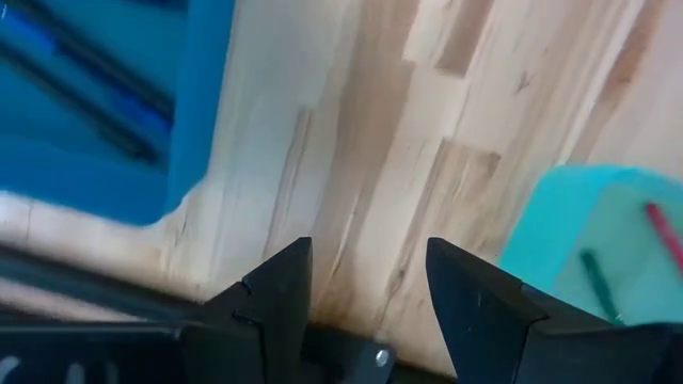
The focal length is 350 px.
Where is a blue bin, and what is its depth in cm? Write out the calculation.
Pixel: (584, 213)
Edges: (506, 244), (663, 244)
Apparent size = 663 - 506 = 157 px
Real size: about 11.3 cm
Depth = focal length * real size / apparent size = 350 * 11.3 / 157 = 25.2 cm
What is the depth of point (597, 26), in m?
0.218
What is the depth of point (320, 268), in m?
0.266
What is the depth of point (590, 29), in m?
0.219
